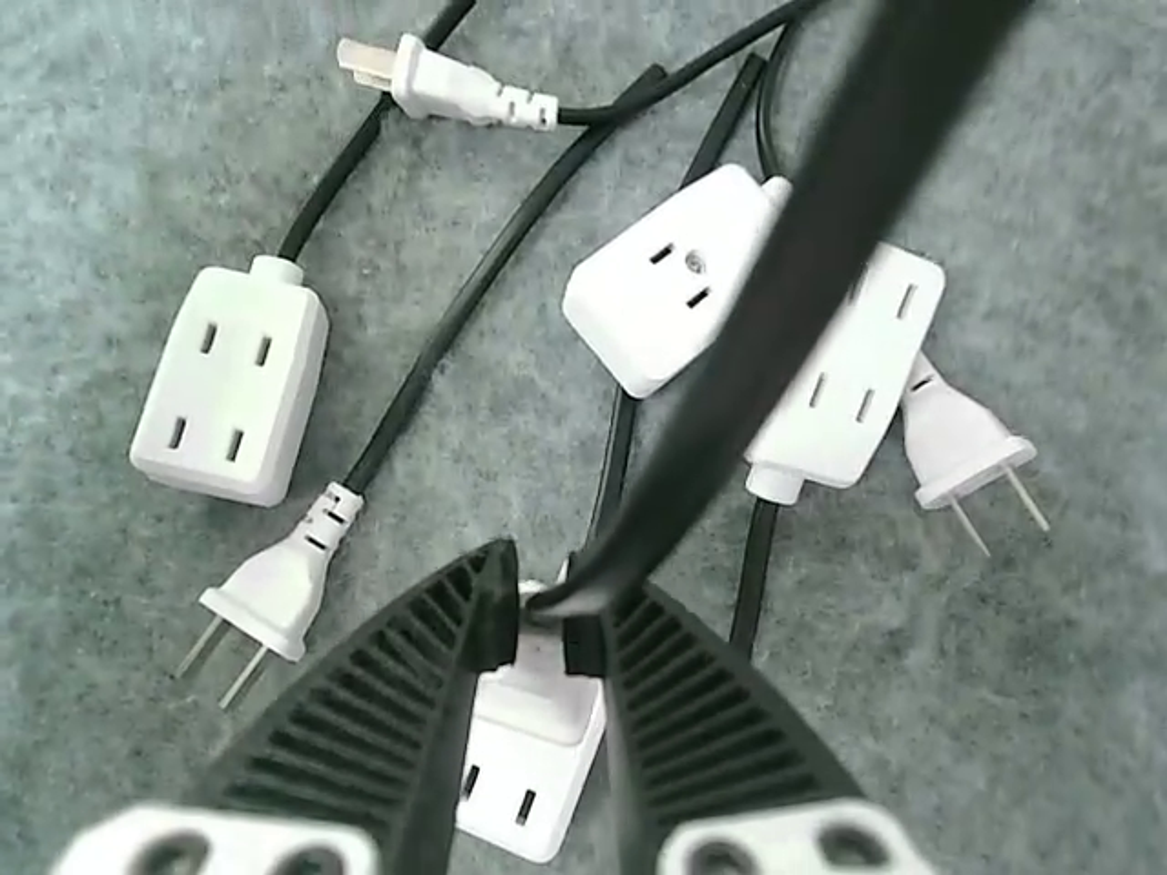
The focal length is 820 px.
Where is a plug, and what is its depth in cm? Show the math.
Pixel: (268, 600)
Endpoints: (246, 560), (305, 630)
Span in the image = sqrt((305 - 246)^2 + (630 - 560)^2) = 92 px
True span: about 2.0 cm
Depth = focal length * true span / span in the image = 820 * 2.0 / 92 = 17.8 cm
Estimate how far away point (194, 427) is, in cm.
17.9
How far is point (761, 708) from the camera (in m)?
0.094
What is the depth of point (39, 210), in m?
0.217
